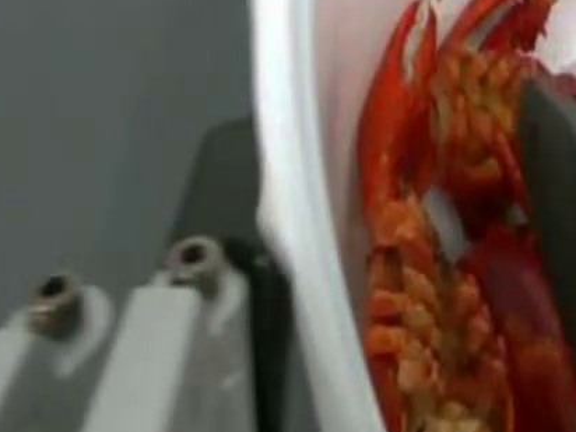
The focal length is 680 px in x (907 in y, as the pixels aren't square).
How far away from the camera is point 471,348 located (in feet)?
0.45

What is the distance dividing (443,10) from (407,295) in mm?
65

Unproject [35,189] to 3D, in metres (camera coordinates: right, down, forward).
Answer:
(-0.062, -0.006, 0.179)

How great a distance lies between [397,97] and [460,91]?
1.6 cm

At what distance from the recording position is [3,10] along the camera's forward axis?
0.20 m

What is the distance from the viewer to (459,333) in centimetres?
13.8

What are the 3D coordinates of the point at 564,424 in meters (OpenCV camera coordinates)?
(0.057, 0.032, 0.137)

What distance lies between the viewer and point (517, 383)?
0.460 feet

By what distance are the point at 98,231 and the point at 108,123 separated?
23mm

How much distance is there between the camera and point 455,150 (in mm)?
158

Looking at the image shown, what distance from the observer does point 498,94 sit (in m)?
0.16

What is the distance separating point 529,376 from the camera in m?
0.14

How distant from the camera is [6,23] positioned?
19.5cm

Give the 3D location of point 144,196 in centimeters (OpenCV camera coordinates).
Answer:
(-3.6, -0.4, 18.0)

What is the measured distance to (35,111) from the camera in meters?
0.19
